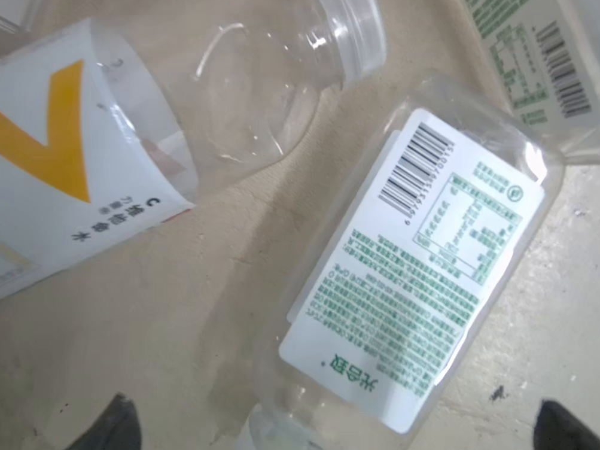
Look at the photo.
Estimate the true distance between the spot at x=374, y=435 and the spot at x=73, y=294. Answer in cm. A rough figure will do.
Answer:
14 centimetres
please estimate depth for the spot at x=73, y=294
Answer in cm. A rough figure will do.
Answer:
19 centimetres
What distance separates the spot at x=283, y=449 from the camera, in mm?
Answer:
148 millimetres
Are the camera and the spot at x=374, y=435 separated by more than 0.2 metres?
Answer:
no
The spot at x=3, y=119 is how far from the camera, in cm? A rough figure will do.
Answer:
12 centimetres
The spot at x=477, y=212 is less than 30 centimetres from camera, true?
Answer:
yes
